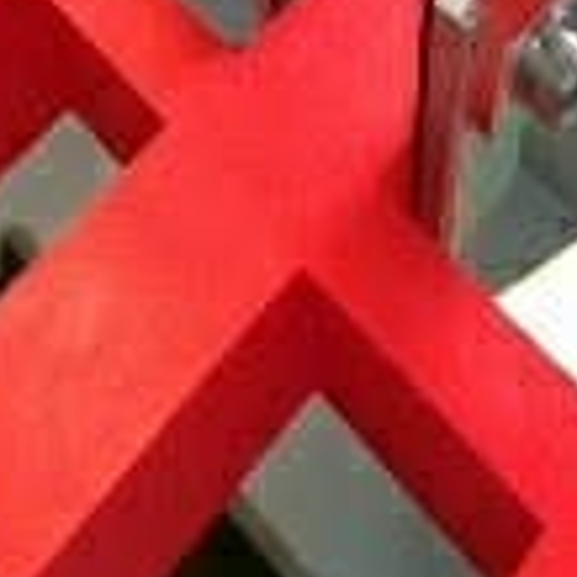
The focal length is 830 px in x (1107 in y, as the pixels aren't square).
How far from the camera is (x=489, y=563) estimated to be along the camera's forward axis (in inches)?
4.59

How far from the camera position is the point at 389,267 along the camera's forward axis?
118 millimetres

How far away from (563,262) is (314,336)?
24.2 cm

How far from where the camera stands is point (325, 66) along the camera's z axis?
134 mm

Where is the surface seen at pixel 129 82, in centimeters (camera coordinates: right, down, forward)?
(-2.6, -2.5, 13.6)

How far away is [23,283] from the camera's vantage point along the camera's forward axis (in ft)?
0.40

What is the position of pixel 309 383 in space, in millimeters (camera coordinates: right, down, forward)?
(4, 12, 136)

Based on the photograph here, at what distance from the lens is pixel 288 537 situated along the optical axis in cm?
26.2

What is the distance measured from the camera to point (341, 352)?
123 mm

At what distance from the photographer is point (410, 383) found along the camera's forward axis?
0.362 ft

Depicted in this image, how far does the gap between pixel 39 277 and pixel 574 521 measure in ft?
0.26

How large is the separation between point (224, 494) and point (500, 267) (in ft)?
1.15

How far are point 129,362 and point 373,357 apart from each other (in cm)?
3.4

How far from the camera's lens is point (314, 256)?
11.9cm

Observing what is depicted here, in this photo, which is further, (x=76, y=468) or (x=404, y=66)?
(x=404, y=66)

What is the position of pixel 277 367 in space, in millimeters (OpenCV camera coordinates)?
(-1, 9, 126)

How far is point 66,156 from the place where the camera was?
0.36m

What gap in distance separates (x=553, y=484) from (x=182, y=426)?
50mm
